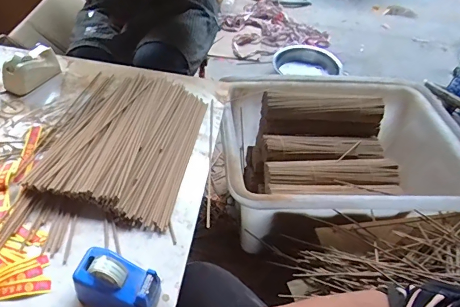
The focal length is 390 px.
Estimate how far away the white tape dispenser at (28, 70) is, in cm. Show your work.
Opposite edges: (4, 87), (55, 53)
Real size: about 12.5 cm
Size in the image = sqrt((55 - 4)^2 + (87 - 53)^2) = 61 px
Depth = focal length * real size / size in the image = 390 * 12.5 / 61 = 79.9 cm
